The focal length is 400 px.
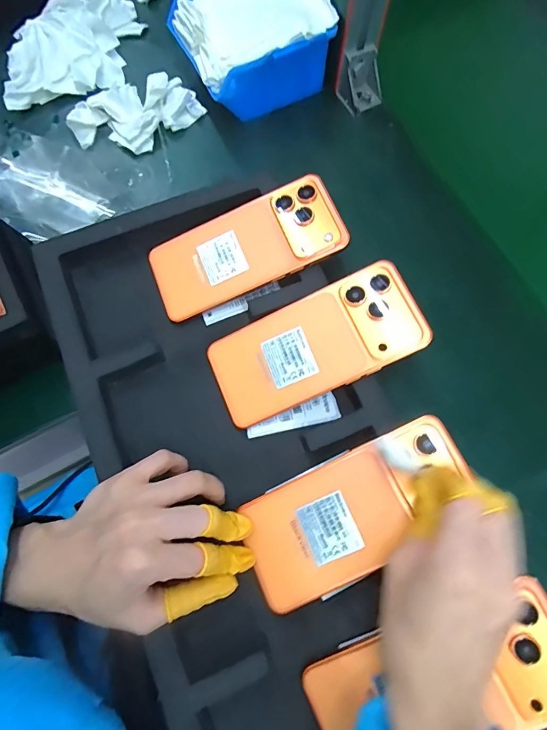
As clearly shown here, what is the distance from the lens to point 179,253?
351 mm

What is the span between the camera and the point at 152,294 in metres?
0.350

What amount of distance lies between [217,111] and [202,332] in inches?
10.12

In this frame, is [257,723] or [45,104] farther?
[45,104]

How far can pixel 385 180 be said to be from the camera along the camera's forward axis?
1.388 feet

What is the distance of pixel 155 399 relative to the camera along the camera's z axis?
0.328 m

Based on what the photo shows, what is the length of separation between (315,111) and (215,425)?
346 millimetres

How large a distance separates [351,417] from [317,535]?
0.087m

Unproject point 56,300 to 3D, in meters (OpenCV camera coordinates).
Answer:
(-0.184, -0.055, 0.339)

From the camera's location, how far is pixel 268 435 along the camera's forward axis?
1.050 ft

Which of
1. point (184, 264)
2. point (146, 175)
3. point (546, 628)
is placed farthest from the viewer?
point (146, 175)

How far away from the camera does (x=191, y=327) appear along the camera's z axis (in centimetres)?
34.7

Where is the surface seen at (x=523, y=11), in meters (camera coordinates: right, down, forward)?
(0.353, -0.497, 0.564)

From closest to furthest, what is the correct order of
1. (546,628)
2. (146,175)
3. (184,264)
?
1. (546,628)
2. (184,264)
3. (146,175)

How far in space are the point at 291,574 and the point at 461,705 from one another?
4.53 inches

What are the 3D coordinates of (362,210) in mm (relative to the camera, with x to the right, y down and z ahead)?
(96, -166, 428)

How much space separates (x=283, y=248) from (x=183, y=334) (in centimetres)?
11.1

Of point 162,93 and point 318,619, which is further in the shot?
point 162,93

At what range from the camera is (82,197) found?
0.393 meters

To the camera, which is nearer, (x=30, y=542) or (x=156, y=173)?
(x=30, y=542)

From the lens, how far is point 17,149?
401 millimetres

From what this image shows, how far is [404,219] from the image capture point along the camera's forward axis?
1.410 feet

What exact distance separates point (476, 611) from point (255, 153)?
1.425 feet
